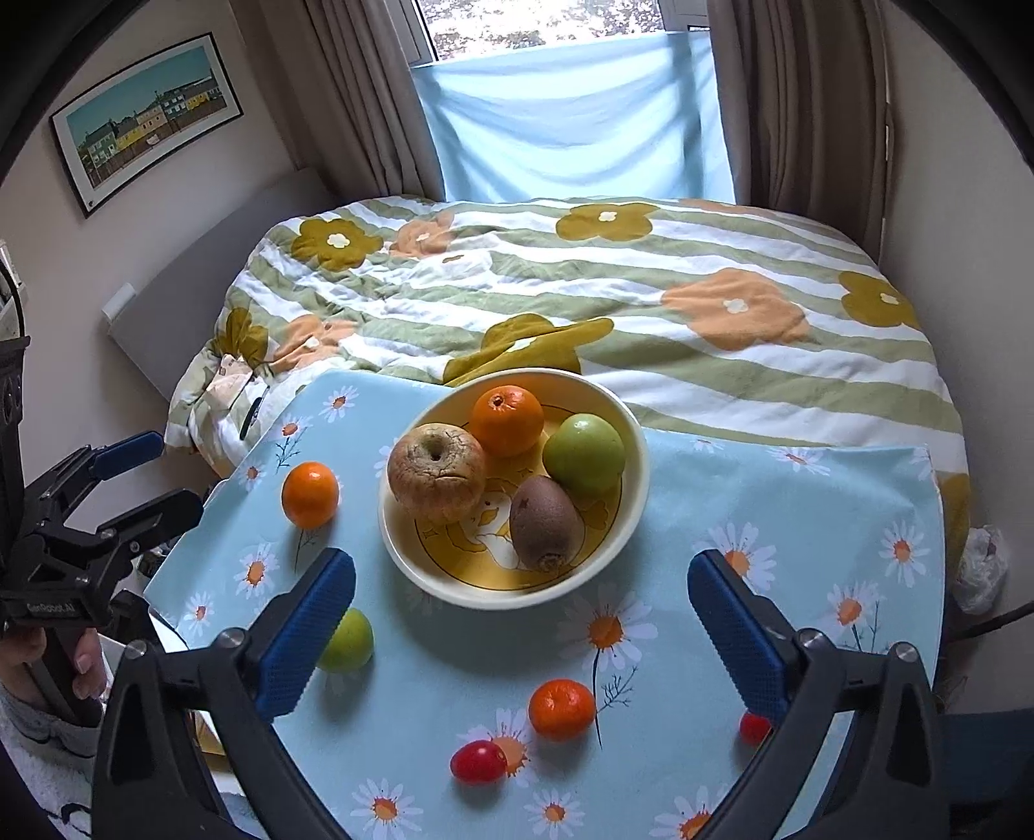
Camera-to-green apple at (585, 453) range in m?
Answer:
0.254
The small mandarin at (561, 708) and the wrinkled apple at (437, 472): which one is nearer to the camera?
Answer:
small mandarin
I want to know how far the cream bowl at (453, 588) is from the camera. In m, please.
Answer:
0.245
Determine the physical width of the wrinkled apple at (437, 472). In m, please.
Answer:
0.070
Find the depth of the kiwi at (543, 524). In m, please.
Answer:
0.235
